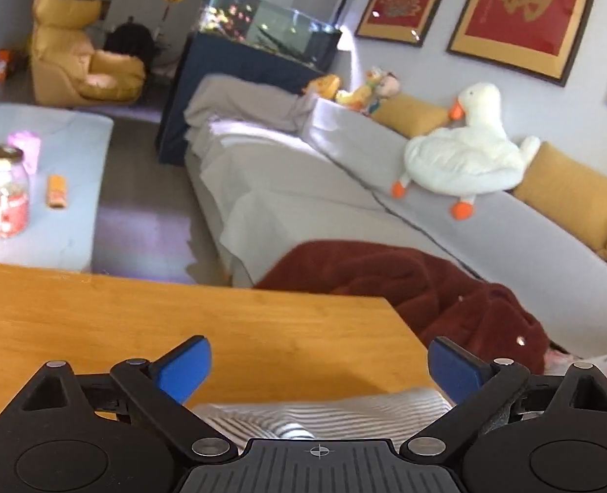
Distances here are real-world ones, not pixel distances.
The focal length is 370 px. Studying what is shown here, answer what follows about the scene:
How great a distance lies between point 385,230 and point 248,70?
1.61 m

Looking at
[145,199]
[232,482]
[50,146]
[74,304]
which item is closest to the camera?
[232,482]

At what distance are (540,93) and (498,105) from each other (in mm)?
197

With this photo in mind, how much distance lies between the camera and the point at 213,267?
1430 mm

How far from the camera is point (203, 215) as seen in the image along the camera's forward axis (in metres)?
1.79

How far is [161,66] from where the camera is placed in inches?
151.59

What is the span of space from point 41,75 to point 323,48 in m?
1.90

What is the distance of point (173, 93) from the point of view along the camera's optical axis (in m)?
2.12

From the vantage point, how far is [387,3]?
76.31 inches

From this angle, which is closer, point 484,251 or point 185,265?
point 484,251

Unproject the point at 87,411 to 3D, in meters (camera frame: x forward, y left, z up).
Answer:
(0.063, 0.047, -0.035)

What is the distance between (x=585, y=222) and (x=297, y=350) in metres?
1.03

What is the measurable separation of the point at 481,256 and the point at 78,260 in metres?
1.10

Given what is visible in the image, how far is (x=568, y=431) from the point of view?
5.1cm

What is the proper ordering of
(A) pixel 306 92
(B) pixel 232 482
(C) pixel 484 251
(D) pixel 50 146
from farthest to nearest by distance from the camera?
(A) pixel 306 92 → (C) pixel 484 251 → (D) pixel 50 146 → (B) pixel 232 482

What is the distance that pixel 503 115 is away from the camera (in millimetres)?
1287

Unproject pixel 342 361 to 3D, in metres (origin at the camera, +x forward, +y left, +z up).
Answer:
(0.402, -0.044, -0.131)

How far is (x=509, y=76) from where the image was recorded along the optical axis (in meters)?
1.26

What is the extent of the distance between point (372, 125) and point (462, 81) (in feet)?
1.64

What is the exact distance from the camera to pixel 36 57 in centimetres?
158.7

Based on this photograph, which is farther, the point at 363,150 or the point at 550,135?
the point at 363,150

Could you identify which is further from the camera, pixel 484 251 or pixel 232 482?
pixel 484 251

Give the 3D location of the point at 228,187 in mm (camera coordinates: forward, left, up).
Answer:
(1292, 270, 212)
